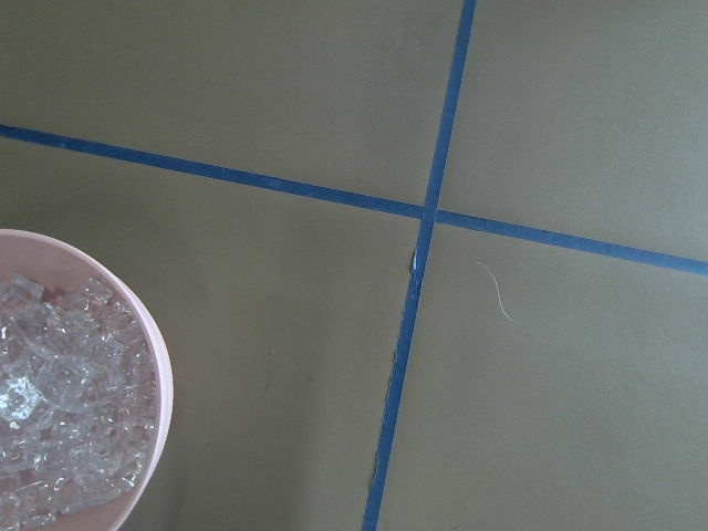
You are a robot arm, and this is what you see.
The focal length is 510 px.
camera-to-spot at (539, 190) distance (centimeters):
39.1
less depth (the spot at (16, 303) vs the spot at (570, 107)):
spot at (16, 303)
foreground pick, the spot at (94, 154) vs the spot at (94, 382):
spot at (94, 382)
